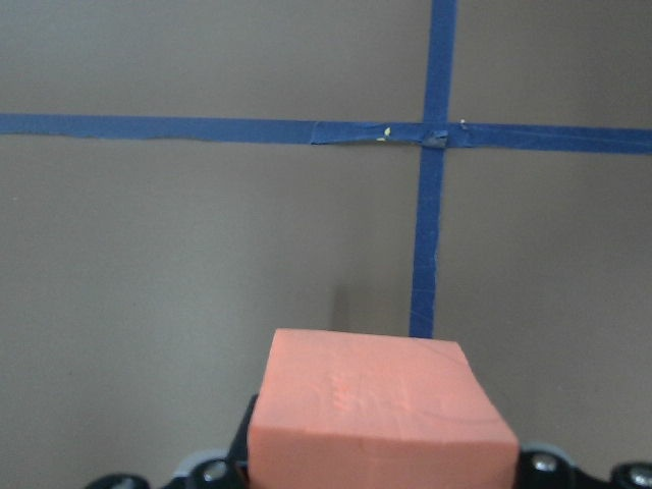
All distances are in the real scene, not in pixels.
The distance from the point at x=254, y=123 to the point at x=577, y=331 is 16.0 cm.
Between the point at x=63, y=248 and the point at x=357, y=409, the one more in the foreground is the point at x=357, y=409.
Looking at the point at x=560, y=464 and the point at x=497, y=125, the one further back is the point at x=497, y=125.
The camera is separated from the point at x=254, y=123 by 20.1 cm.
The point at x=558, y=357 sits 19.6 cm from the camera.
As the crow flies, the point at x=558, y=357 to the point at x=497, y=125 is 9.9 cm.
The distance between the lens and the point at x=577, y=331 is 19.4 cm.
